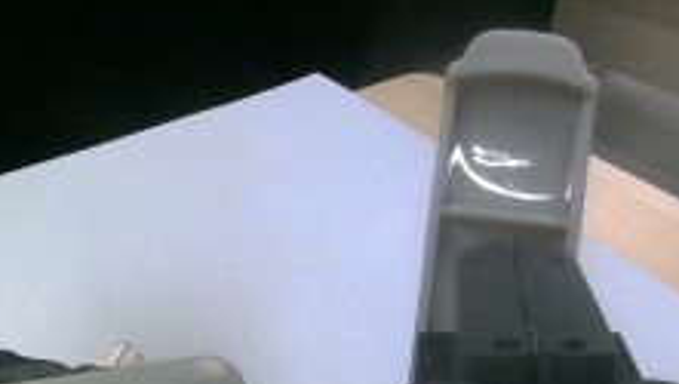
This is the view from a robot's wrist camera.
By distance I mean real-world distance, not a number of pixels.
Kindly provide the distance between the spot at pixel (364, 69) and the spot at pixel (145, 256).
77.5 centimeters.
Give me the depth of the spot at pixel (600, 62).
147.7 centimeters.
I want to know how far the spot at pixel (145, 256) is from the camera.
34.8 centimeters.
